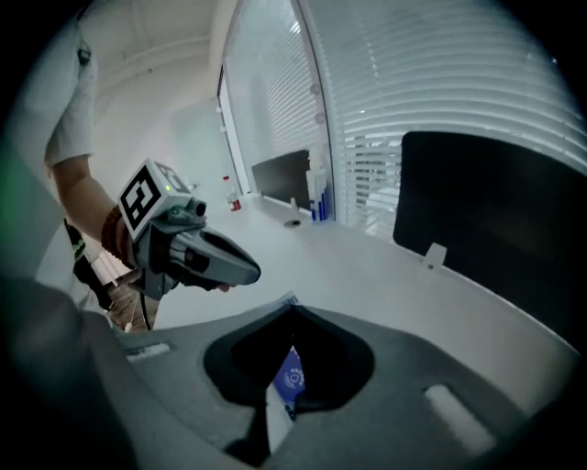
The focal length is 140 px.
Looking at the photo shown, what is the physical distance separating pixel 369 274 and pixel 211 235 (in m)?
0.287

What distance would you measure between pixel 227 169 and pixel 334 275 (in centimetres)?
241.6

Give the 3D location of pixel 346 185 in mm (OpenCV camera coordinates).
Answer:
(161, -154, 402)

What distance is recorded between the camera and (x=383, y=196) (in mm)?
306

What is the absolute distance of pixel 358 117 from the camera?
265 millimetres

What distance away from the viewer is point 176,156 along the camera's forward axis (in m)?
1.650

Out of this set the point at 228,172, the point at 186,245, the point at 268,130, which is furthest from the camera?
the point at 228,172

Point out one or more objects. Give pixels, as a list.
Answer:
- pack [287, 380]

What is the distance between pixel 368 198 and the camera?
0.350 m

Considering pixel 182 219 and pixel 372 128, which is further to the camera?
pixel 372 128

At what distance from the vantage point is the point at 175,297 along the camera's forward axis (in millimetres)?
267

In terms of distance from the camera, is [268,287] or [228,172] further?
[228,172]

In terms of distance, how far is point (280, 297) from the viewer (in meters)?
0.249

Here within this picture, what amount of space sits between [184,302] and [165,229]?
0.828 feet

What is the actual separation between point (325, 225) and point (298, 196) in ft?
0.678

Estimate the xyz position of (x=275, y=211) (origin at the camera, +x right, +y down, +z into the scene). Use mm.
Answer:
(-96, -123, 700)

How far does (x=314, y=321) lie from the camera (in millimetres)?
83

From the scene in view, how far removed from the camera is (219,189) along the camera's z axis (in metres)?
2.120
